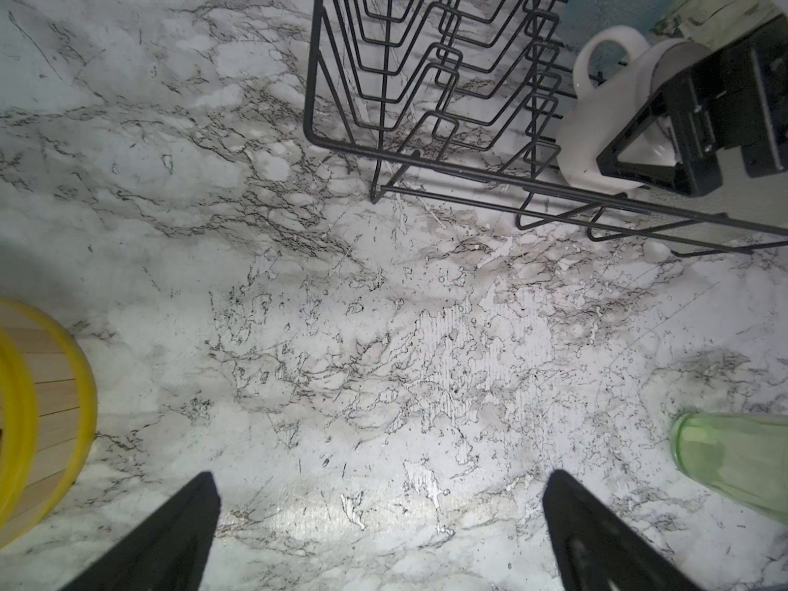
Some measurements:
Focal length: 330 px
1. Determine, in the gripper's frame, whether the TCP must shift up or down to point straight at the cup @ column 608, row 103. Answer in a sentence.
To aim directly at the cup @ column 608, row 103, the end effector must shift, in its own frame, up.
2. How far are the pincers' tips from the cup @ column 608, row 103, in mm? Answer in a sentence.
The Euclidean distance from the gripper fingertips to the cup @ column 608, row 103 is 301 millimetres.
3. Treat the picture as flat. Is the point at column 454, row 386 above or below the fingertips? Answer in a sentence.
In the picture, the point at column 454, row 386 is above the fingertips.
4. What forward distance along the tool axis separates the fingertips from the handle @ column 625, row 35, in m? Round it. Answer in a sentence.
The approach depth from the fingertips to the handle @ column 625, row 35 is about 0.23 metres.
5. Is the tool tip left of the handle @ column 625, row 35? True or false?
True
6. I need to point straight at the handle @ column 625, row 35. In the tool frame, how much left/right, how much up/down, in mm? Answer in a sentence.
To center the handle @ column 625, row 35 on the tool axis, the gripper moves 182 millimetres to the right and 141 millimetres up.
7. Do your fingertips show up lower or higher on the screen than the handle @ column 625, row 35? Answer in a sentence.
In the picture, the fingertips appear lower than the handle @ column 625, row 35.
